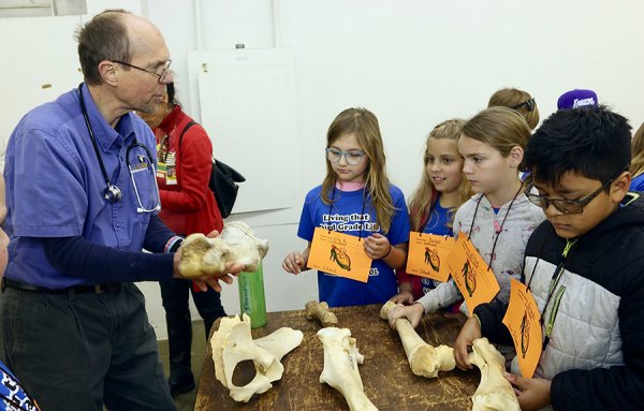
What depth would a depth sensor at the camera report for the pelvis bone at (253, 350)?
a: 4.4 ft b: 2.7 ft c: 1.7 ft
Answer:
a: 4.4 ft
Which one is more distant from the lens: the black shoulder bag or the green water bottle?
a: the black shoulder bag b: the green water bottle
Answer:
a: the black shoulder bag
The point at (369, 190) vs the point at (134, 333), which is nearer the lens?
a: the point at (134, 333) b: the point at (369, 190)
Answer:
a: the point at (134, 333)
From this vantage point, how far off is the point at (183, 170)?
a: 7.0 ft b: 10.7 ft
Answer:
a: 7.0 ft
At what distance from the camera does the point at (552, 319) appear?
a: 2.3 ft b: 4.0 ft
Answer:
b: 4.0 ft
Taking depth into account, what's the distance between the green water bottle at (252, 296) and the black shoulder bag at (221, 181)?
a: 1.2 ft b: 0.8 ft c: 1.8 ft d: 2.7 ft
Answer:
d: 2.7 ft
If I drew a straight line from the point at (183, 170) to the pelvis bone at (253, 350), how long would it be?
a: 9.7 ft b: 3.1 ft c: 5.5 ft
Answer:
b: 3.1 ft
